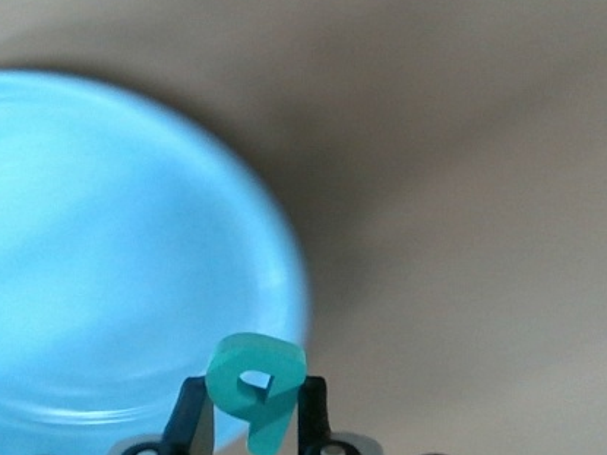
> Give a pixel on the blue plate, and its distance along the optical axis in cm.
<22, 262>, 23.0 cm
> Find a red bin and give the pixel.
This image doesn't seem to have a red bin in it.
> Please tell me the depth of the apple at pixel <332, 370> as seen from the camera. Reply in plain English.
I can't tell, because I don't see any apple.
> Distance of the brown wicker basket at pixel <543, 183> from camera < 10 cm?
This image doesn't seem to have a brown wicker basket in it.
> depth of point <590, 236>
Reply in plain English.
The range from the camera to point <590, 236> is 24.8 cm.
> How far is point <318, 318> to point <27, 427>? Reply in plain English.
Between point <318, 318> and point <27, 427>, the distance is 14.6 cm.
